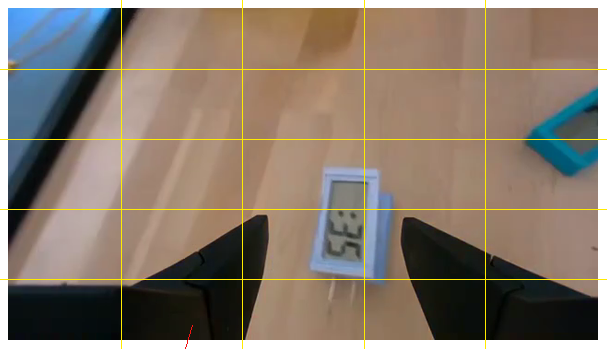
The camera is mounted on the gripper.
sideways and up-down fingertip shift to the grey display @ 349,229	Right 1 centimetre; down 3 centimetres.
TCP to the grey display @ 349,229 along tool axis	5 centimetres.
